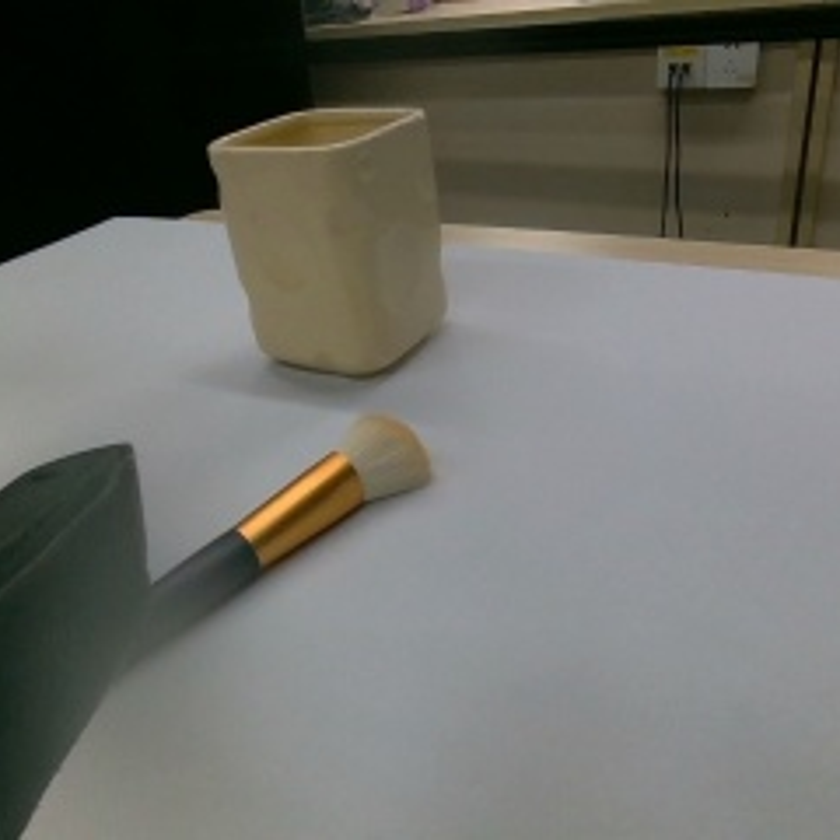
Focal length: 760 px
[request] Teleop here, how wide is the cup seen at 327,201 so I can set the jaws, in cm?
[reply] Probably around 9.7 cm.
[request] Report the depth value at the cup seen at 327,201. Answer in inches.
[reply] 12.3 in or so.
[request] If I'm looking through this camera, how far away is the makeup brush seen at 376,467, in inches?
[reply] About 10.8 in from the camera.
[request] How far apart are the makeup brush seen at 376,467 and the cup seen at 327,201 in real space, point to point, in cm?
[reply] Approximately 11.6 cm.
